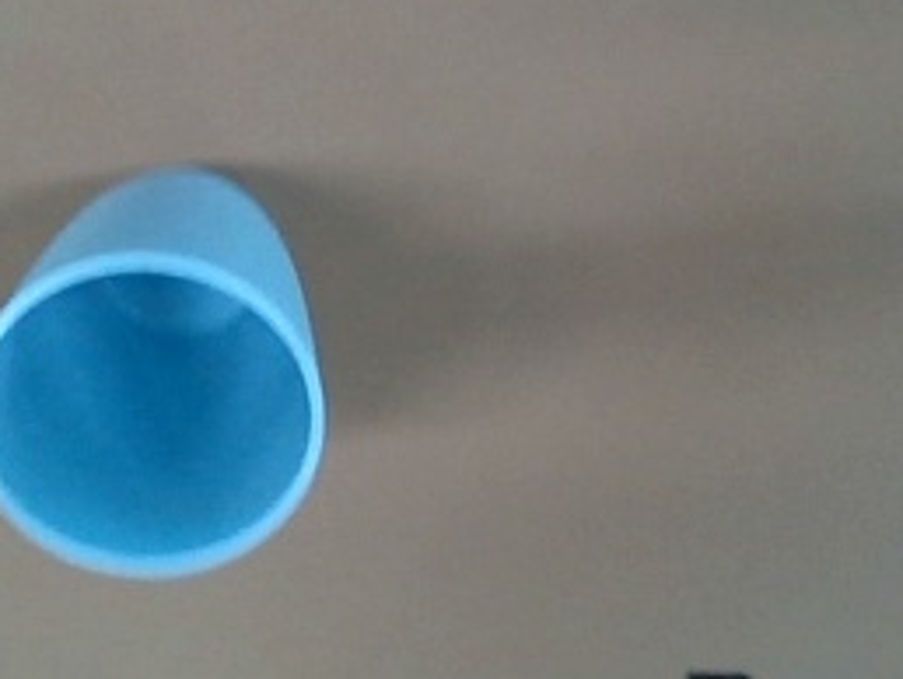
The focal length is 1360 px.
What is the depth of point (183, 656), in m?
0.44
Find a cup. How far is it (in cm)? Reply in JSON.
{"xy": [148, 383], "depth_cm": 38.0}
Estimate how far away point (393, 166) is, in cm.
39.1
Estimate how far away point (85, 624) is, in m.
0.43
